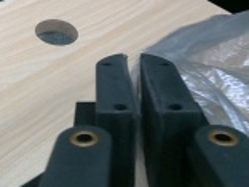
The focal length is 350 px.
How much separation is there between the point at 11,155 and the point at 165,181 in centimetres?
21.7

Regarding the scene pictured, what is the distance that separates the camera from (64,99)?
32.9 cm

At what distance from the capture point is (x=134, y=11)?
1.544 ft

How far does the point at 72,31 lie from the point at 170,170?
1.130ft

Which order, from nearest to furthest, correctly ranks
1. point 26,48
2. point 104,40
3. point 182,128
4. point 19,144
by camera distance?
point 182,128, point 19,144, point 26,48, point 104,40

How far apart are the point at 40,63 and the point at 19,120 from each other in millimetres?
79

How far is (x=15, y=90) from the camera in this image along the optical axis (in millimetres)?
322

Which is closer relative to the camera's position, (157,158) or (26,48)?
(157,158)

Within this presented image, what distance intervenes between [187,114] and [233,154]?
14 mm

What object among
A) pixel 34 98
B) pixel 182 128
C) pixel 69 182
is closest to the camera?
pixel 69 182

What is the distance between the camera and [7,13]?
401 mm

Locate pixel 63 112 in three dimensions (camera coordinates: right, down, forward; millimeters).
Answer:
(-57, 17, 317)

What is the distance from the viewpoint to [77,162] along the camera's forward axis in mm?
65

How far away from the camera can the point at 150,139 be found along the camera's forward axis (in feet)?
0.29

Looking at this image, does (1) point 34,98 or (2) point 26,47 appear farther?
(2) point 26,47

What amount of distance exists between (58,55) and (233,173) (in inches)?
12.77

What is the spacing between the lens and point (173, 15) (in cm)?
48.7

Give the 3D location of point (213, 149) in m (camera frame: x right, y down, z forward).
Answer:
(0.017, 0.011, 0.071)

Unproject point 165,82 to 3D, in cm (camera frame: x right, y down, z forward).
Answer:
(1.1, -0.3, 9.3)

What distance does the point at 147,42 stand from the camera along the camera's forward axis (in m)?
0.43

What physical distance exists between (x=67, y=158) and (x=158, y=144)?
24 mm

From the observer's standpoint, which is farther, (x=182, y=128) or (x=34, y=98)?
(x=34, y=98)

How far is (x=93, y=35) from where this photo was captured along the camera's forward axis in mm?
409
